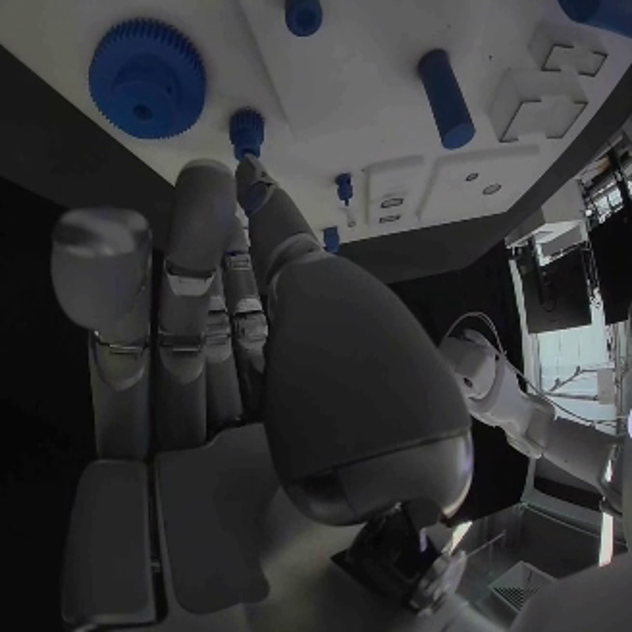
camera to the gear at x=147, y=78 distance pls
Its depth is about 3.0 inches.
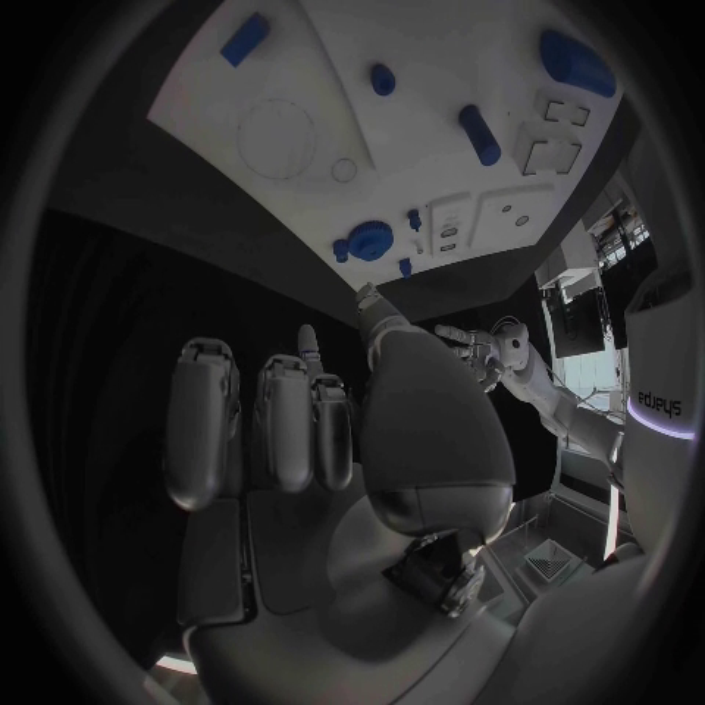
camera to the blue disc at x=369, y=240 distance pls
Its depth is about 9.1 inches.
